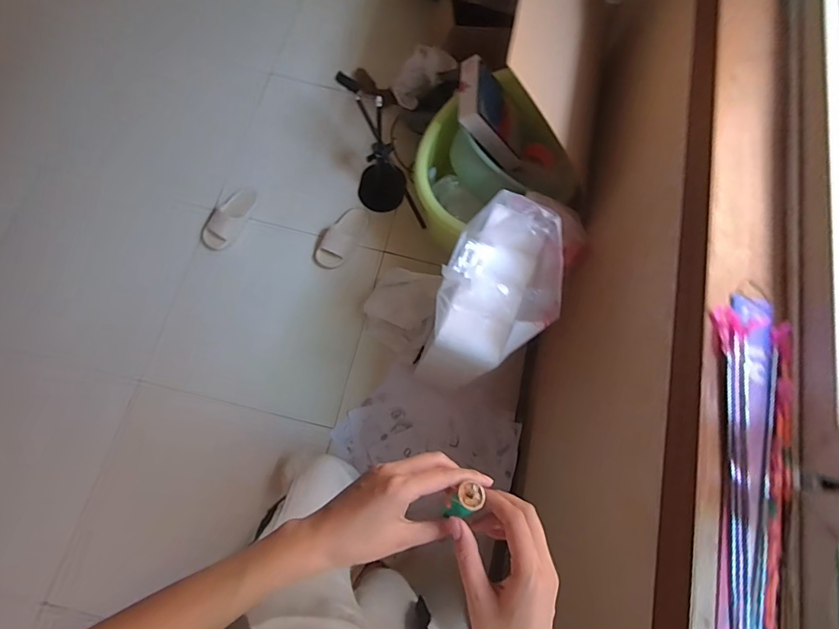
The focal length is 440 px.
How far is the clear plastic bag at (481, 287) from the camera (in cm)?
85.6
